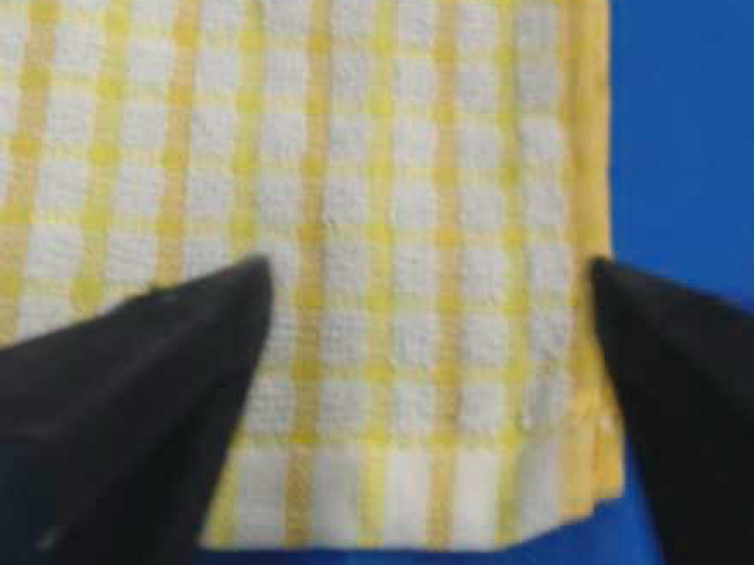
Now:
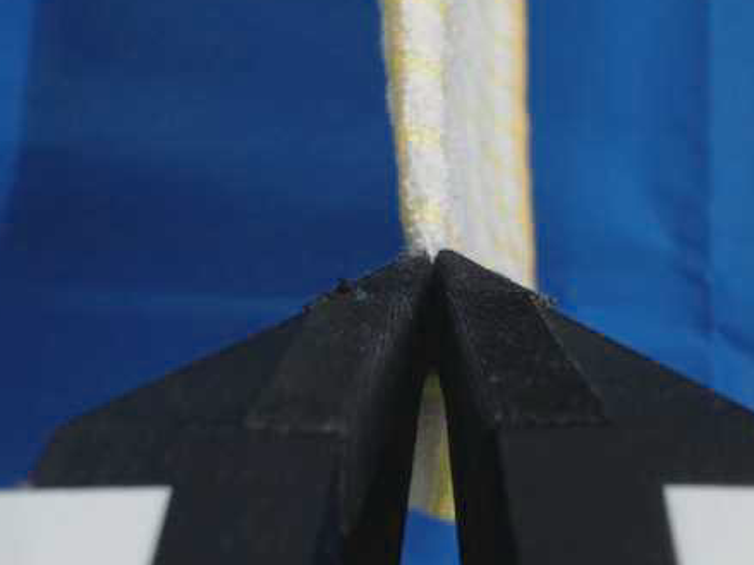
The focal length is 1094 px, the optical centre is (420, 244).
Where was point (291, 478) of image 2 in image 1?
on the gripper
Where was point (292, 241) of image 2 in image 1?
out of view
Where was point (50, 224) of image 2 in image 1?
out of view
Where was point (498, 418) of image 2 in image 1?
on the gripper
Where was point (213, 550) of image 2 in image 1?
on the gripper
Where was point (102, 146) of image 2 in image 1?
out of view
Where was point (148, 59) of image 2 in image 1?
out of view
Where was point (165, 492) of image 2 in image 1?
on the gripper
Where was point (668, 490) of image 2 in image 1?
on the gripper
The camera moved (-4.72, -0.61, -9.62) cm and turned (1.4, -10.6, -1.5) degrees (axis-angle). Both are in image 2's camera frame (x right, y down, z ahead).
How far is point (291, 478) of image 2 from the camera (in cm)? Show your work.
In image 1: it moves with the camera, so can't triangulate
Depth ≈ 8.9 cm
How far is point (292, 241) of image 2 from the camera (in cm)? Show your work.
In image 1: out of view, so can't triangulate
Depth ≈ 31.1 cm
